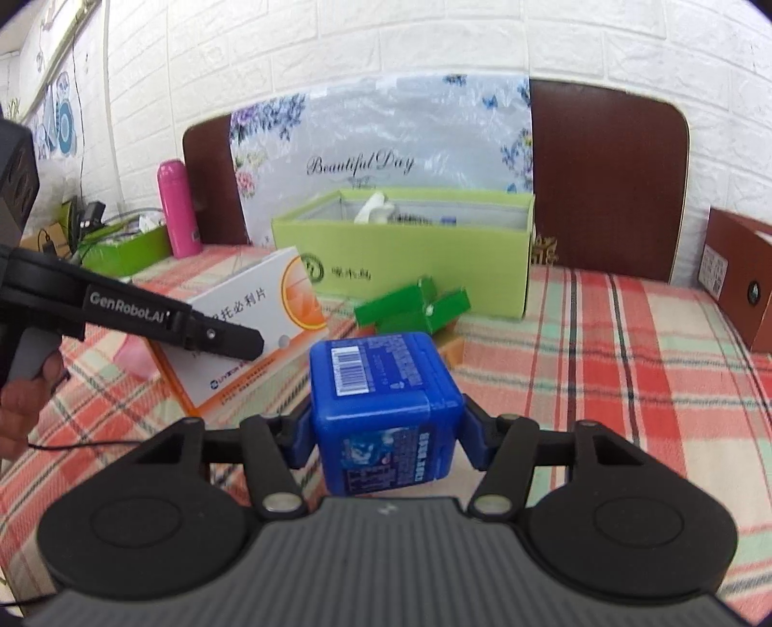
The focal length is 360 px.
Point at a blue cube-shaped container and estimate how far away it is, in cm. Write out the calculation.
Location: (384, 405)
Edge pixels: (312, 421), (465, 404)
Size in pixels = √((465 − 312)² + (421 − 404)²) = 154 px
Actual size ≈ 4.9 cm
Depth = focal length × actual size / size in pixels = 360 × 4.9 / 154 = 11.5 cm
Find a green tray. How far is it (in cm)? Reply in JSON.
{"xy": [128, 249], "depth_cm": 54.7}
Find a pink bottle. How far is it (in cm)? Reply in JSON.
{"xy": [177, 210], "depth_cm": 58.9}
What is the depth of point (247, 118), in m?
0.51
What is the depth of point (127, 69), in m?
0.57
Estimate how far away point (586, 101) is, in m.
0.33
